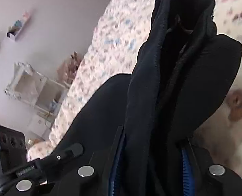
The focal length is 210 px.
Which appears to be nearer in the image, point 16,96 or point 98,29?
point 98,29

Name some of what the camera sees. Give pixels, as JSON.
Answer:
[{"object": "pants", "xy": [178, 68]}]

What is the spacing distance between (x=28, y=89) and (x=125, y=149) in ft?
7.56

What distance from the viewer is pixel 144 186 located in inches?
3.58

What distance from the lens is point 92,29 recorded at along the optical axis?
288.4 cm

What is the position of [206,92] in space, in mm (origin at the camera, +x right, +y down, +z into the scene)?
(49, -3, 113)

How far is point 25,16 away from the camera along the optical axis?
244.9 centimetres

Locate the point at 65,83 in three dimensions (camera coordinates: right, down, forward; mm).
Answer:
(-641, -162, 2325)

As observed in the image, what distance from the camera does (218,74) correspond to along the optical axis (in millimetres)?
116

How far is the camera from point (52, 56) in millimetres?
2572

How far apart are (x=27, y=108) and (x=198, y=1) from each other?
8.309ft

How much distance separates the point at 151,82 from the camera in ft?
0.35

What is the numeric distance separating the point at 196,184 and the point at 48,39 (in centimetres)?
281.4

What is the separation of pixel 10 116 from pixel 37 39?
1.04 m

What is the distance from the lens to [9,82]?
228.2cm

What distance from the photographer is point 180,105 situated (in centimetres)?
10.9

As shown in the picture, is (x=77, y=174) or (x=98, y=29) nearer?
(x=77, y=174)

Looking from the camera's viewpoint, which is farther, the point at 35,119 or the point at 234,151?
the point at 35,119
